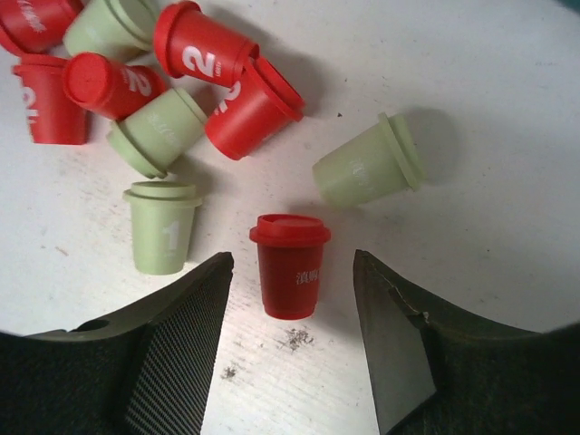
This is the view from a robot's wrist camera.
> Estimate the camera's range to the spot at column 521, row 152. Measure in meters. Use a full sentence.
The distance from the camera to the spot at column 521, row 152 is 0.158 m.
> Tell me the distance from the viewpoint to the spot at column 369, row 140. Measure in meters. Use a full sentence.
The spot at column 369, row 140 is at a depth of 0.146 m.
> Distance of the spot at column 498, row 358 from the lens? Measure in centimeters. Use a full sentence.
Along the camera's viewing axis, the spot at column 498, row 358 is 4.5 cm out.
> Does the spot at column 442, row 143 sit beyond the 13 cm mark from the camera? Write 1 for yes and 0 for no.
1
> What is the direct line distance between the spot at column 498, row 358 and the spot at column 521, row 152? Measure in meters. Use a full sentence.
The distance from the spot at column 498, row 358 to the spot at column 521, row 152 is 0.145 m.
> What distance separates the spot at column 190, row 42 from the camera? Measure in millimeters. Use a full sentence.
The spot at column 190, row 42 lies at roughly 163 mm from the camera.
